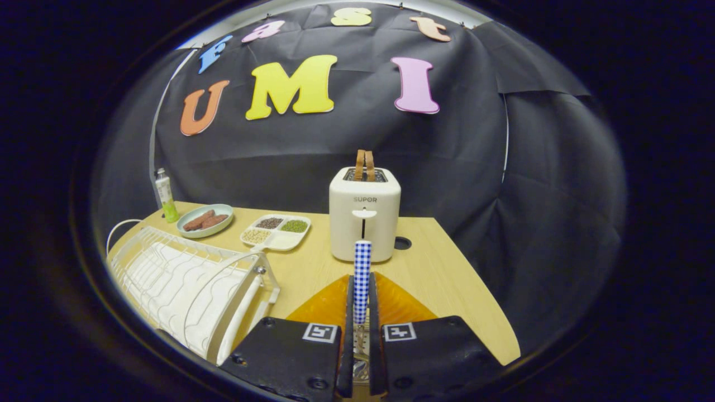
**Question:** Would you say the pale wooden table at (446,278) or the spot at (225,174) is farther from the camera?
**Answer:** The more distant is the spot at (225,174).

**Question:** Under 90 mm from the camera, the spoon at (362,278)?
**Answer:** no

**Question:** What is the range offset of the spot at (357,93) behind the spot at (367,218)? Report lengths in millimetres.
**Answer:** The gap is 211 mm.

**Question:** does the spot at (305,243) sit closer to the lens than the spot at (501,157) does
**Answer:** yes

